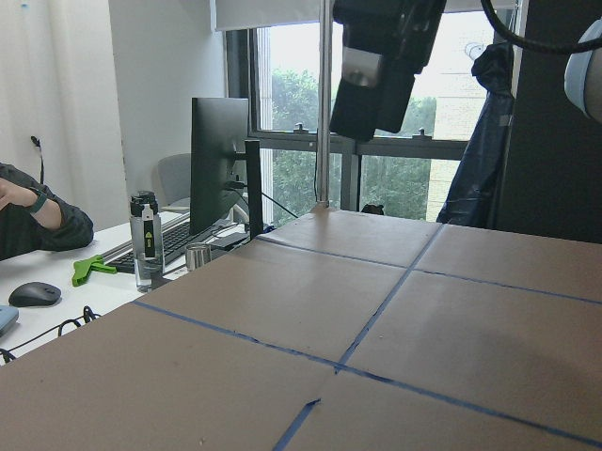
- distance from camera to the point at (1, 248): 124.8 centimetres.
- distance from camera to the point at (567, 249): 107.5 centimetres.
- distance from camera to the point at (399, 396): 53.4 centimetres.
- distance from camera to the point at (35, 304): 96.1 centimetres.
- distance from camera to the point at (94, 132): 229.0 centimetres.
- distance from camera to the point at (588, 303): 79.0 centimetres.
